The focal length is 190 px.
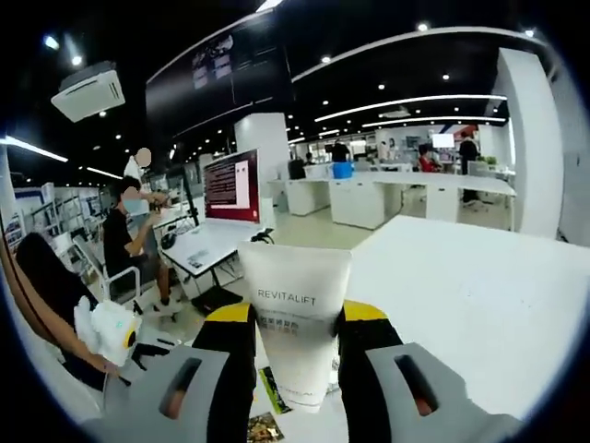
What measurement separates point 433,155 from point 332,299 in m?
5.18

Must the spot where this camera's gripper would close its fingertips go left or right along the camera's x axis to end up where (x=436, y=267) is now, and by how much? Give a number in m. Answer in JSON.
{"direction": "right", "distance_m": 0.448}

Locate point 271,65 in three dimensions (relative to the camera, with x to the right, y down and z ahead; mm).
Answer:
(-66, -399, 396)

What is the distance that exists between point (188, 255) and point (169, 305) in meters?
1.50

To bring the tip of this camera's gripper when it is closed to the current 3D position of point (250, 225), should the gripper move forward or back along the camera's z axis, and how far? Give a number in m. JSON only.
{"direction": "forward", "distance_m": 0.458}

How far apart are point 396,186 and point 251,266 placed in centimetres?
356.9

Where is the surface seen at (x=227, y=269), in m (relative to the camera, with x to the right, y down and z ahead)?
(-0.813, 0.601, 2.139)

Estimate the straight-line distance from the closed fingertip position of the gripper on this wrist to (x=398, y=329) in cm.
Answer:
35.5

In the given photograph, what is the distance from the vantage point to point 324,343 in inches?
3.72

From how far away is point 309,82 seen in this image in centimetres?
333.9

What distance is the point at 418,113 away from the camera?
4270 mm

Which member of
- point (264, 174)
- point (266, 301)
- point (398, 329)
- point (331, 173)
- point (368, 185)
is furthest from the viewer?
point (264, 174)

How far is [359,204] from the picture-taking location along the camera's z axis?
108.93 inches

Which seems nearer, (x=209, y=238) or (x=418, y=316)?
(x=418, y=316)

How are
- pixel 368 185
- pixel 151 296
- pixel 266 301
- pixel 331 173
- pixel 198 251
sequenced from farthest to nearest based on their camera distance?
pixel 331 173
pixel 368 185
pixel 151 296
pixel 198 251
pixel 266 301

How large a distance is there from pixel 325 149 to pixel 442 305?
16.393ft

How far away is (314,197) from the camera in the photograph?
3.93m

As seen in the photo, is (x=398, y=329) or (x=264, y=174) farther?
(x=264, y=174)

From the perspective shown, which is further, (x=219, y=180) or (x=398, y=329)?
(x=219, y=180)

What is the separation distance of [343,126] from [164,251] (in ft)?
18.30

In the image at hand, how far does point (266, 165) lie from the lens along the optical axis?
15.188 feet

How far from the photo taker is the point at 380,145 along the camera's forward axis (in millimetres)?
4911

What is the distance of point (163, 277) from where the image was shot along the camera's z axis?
1322mm

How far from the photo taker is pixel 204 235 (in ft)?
1.99

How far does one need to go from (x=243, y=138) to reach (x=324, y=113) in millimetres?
2363

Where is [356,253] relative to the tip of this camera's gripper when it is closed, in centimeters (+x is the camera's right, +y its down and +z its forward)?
(21.8, 8.1, 58.8)

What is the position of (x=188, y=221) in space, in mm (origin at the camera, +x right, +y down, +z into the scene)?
(-896, 34, 1448)
